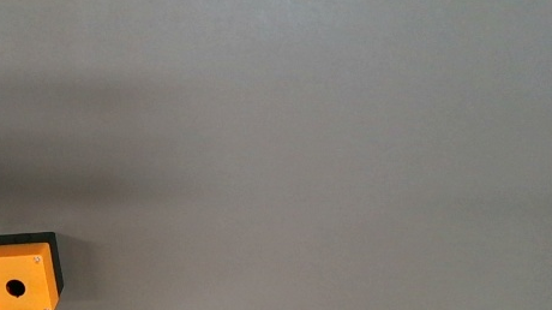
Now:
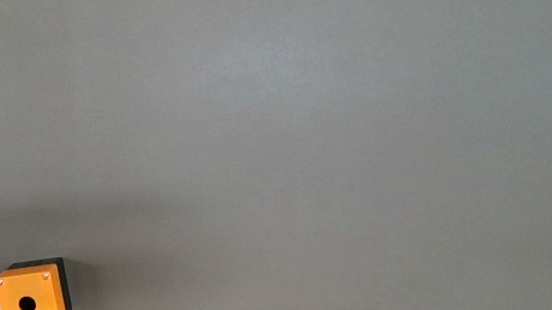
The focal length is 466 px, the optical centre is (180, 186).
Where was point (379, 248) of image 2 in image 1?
[401, 244]
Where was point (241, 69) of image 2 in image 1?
[278, 33]
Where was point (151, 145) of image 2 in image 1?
[163, 116]
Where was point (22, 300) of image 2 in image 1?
[9, 283]
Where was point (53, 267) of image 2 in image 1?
[45, 248]
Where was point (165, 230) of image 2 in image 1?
[171, 210]
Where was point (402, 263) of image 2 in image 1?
[422, 262]
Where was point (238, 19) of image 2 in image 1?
out of view
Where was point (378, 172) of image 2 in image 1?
[415, 165]
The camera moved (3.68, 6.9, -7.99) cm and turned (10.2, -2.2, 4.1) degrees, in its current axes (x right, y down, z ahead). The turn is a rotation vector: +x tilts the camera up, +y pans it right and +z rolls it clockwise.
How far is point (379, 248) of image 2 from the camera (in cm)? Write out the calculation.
Same point in image 1: (401, 244)
Lens distortion: small
With the camera's turn undone = (401, 244) rotated by (-10.2, 2.2, -4.1) degrees = (439, 315)
Shift in y = 315 - 248 = 67 px
Pixels from centre = 315 - 186 = 129 px
Depth = (focal length × move down - pixels from centre × move ahead) / shift = (466 × 6.9 - 129 × (-7.99)) / 67 = (3215.4 - (-1030.71)) / 67 = 4246.11 / 67 = 63.4 cm
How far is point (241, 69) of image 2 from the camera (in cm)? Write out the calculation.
Same point in image 1: (278, 33)
Lens distortion: small
With the camera's turn undone = (278, 33) rotated by (-10.2, 2.2, -4.1) degrees = (284, 113)
Shift in y = 113 - 69 = 44 px
Pixels from centre = 113 - 186 = -73 px
Depth = (focal length × move down - pixels from centre × move ahead) / shift = (466 × 6.9 - (-73) × (-7.99)) / 44 = (3215.4 - 583.27) / 44 = 2632.13 / 44 = 59.8 cm
